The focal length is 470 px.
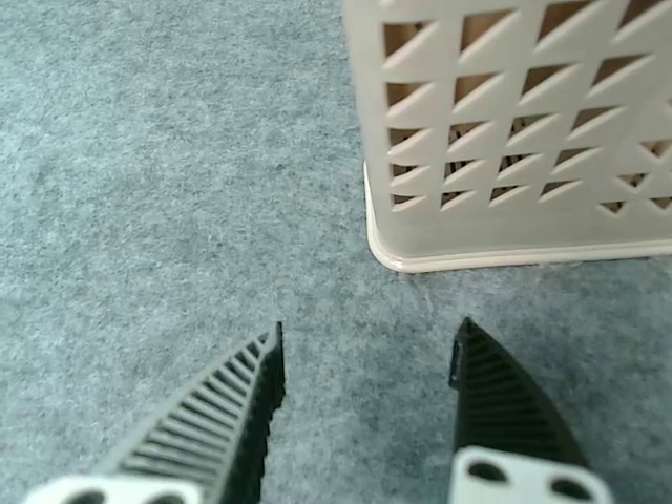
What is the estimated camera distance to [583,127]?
0.118 m

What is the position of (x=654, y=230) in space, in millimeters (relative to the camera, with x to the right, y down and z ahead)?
(111, -7, 164)

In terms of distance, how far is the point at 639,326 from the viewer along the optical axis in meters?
0.166

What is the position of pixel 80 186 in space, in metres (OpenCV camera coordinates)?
(-0.125, -0.032, 0.235)

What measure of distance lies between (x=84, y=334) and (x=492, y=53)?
0.185 m

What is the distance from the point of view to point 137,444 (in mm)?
83

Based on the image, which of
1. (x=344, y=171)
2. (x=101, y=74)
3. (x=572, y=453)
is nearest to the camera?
(x=572, y=453)

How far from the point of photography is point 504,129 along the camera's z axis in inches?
4.67

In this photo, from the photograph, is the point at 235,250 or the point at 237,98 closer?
the point at 235,250

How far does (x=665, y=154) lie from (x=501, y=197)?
43 mm

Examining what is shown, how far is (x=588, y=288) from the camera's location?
6.87 inches

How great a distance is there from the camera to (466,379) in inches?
3.99

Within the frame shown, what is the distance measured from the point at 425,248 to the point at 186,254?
0.104 m

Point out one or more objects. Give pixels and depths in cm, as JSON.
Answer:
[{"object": "grey carpet", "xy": [159, 158], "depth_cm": 23.6}]

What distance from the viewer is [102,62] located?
0.907ft

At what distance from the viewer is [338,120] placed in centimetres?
23.0

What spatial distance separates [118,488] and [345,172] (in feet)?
0.539

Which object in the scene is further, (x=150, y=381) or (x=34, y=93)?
(x=34, y=93)
